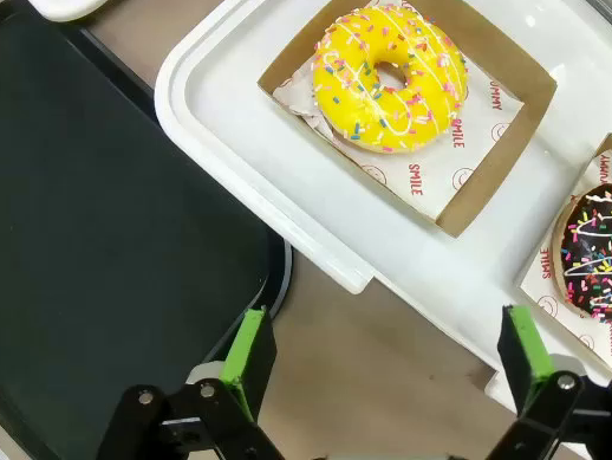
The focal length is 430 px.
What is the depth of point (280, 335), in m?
0.240
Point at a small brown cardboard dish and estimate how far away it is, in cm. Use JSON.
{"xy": [481, 40], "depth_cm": 26.6}
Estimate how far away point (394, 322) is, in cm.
25.2
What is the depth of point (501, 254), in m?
0.263
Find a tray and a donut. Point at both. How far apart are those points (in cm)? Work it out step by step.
Tray: at (216, 114), depth ≈ 24.5 cm
Donut: at (378, 117), depth ≈ 23.1 cm
Difference in the image plane ≈ 9.8 cm
Depth difference = 24.5 - 23.1 = 1.4 cm
Total distance = √(difference in the image plane² + depth difference²) = √(9.8² + 1.4²) = 9.9 cm
